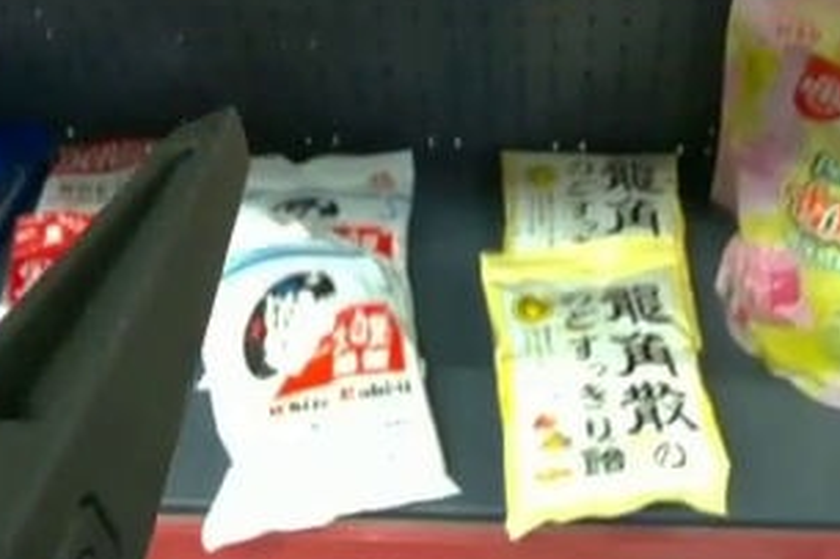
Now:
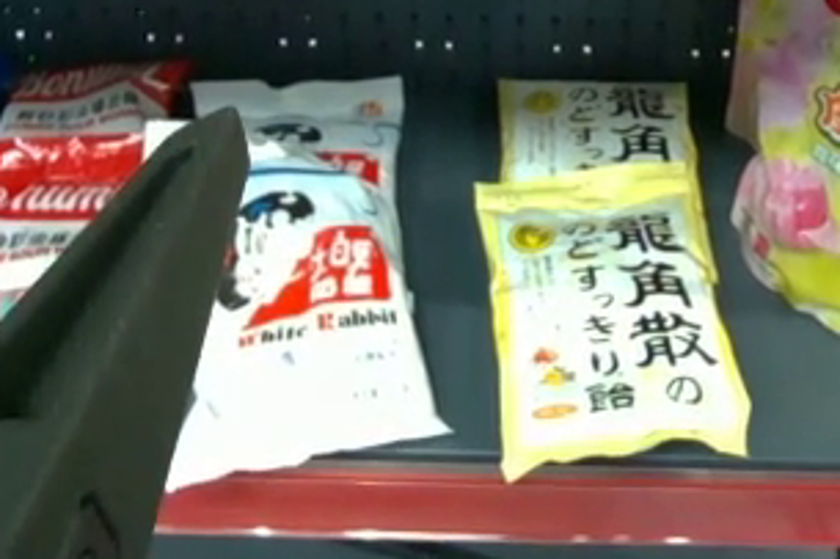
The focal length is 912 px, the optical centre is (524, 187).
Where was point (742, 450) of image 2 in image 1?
[722, 510]
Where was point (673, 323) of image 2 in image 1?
[660, 392]
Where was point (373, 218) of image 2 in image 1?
[387, 295]
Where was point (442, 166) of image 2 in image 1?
[450, 236]
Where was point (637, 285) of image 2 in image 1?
[628, 354]
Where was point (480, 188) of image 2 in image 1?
[485, 258]
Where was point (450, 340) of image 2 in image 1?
[458, 402]
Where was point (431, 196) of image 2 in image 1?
[440, 265]
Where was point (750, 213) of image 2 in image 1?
[732, 285]
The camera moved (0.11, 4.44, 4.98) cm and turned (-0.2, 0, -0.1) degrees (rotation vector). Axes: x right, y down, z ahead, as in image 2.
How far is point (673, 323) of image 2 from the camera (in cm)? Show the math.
Same point in image 1: (660, 392)
Lens distortion: small
Corrected for the turn = (660, 392) rotated by (0.2, 0, 0.1) degrees = (660, 389)
Disparity in y = 389 − 323 = 66 px
Pixels from centre = 389 − 187 = 202 px
Depth = (focal length × move down − pixels from centre × move ahead) / disparity = (912 × 4.44 − 202 × 4.98) / 66 = (4049.28 − 1005.96) / 66 = 3043.32 / 66 = 46.1 cm
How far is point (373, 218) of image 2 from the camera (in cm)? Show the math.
Same point in image 1: (387, 295)
Lens distortion: small
Corrected for the turn = (387, 295) rotated by (0.2, 0, 0.1) degrees = (387, 292)
Disparity in y = 292 − 218 = 74 px
Pixels from centre = 292 − 187 = 105 px
Depth = (focal length × move down − pixels from centre × move ahead) / disparity = (912 × 4.44 − 105 × 4.98) / 74 = (4049.28 − 522.9) / 74 = 3526.38 / 74 = 47.7 cm
